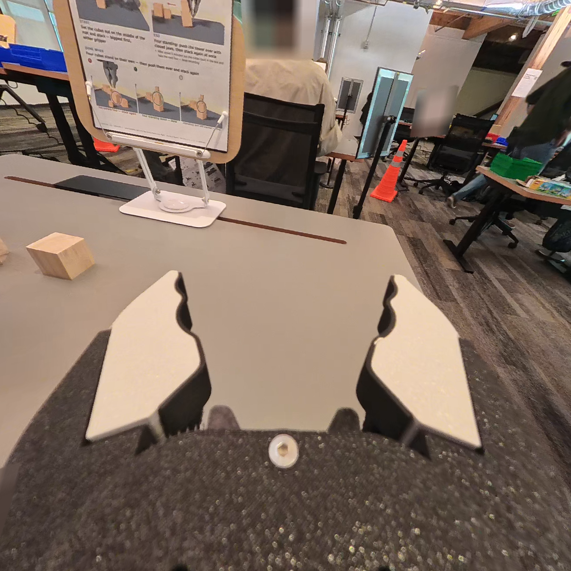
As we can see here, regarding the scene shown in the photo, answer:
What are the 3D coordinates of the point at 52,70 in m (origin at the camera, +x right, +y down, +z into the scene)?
(-1.535, -1.419, 1.580)

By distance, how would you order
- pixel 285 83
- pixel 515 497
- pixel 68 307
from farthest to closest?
1. pixel 285 83
2. pixel 68 307
3. pixel 515 497

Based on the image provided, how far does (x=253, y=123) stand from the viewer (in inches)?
44.91

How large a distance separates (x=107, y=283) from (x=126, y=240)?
140mm

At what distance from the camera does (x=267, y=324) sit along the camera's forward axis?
37.6cm

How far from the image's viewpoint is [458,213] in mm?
3266

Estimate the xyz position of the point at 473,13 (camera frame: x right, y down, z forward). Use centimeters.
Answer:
(345.4, -500.0, 439.9)

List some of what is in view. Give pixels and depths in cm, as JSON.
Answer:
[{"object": "grey table", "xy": [278, 263], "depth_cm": 51.0}, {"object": "instruction sheet", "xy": [154, 71], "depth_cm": 44.8}, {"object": "light wooden cube", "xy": [60, 255], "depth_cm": 36.3}]

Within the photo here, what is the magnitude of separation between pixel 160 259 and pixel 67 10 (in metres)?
0.453

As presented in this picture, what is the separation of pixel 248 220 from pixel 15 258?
0.447m

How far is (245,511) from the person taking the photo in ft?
0.135

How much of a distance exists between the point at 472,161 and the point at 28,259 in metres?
4.450

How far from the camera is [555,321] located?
1737mm

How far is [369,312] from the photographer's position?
1.411ft

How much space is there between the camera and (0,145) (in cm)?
285.9

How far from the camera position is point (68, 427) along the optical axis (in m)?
0.056

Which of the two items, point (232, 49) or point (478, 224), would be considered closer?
point (232, 49)

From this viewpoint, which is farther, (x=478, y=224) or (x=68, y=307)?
(x=478, y=224)
